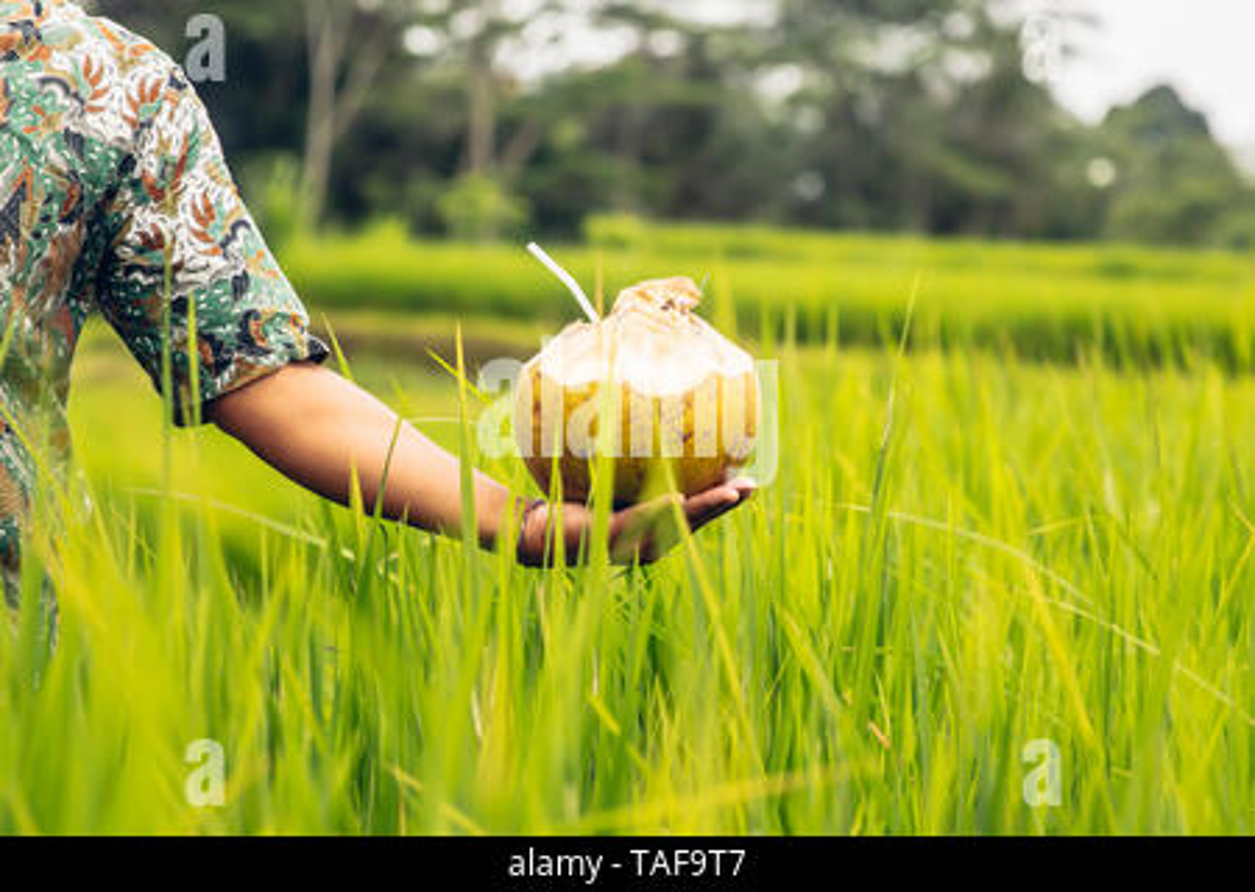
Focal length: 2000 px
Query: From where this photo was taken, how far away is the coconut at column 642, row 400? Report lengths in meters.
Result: 1.44 m
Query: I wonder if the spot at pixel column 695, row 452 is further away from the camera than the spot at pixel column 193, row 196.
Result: No
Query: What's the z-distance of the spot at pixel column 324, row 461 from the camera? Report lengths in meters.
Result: 1.68 m
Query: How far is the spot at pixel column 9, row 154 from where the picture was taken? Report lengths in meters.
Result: 1.72 m
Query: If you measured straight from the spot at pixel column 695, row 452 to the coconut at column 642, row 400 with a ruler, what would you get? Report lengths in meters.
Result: 0.06 m
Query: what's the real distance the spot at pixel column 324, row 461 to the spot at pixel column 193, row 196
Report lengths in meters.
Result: 0.28 m
